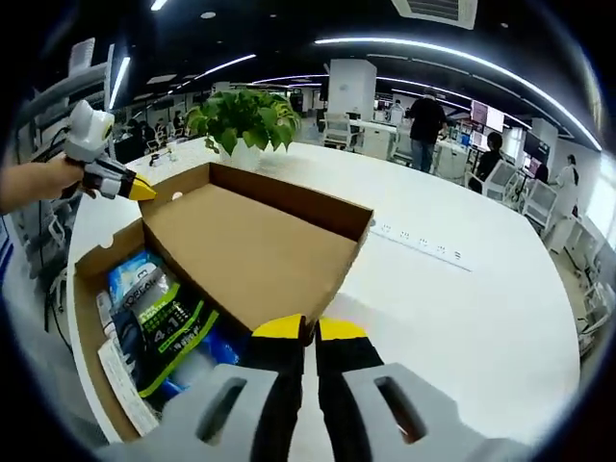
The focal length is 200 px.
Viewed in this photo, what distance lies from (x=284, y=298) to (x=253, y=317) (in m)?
0.030

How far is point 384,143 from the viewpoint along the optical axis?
2.632 m

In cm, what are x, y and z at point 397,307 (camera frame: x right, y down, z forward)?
(12.0, 10.8, 24.1)

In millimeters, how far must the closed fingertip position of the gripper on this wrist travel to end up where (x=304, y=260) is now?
69

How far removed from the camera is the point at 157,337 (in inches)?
5.11

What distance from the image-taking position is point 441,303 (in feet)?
0.782

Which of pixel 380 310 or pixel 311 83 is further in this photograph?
pixel 311 83

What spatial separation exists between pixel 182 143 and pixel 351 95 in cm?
463.9

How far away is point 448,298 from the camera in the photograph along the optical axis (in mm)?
244

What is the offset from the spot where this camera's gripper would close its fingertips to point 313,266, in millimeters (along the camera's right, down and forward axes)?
(-7, -20, 57)

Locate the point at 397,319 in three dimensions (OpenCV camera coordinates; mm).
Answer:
(114, 119, 225)

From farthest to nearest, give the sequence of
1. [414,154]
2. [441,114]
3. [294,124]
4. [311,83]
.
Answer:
[311,83] > [414,154] > [441,114] > [294,124]

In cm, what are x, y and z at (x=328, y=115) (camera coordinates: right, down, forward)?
(33.3, -186.0, 301.0)

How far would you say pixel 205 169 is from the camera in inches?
12.35

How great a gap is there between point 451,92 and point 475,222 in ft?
19.529

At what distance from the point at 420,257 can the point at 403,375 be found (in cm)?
32.3

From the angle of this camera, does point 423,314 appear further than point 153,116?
No

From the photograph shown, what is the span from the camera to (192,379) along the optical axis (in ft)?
0.389

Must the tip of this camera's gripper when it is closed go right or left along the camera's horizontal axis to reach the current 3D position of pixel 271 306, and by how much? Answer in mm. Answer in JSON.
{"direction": "left", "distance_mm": 40}

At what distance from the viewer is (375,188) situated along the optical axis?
575 mm

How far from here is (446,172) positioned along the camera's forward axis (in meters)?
2.286

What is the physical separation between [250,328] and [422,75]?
6253 millimetres

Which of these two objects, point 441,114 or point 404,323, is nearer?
point 404,323

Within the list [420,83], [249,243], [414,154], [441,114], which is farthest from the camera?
[420,83]

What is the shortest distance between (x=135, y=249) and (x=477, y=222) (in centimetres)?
80.7

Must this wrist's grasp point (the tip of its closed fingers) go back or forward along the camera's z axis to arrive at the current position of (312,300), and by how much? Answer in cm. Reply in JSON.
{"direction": "forward", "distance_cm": 2.9}

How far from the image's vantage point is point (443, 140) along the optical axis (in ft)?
7.183
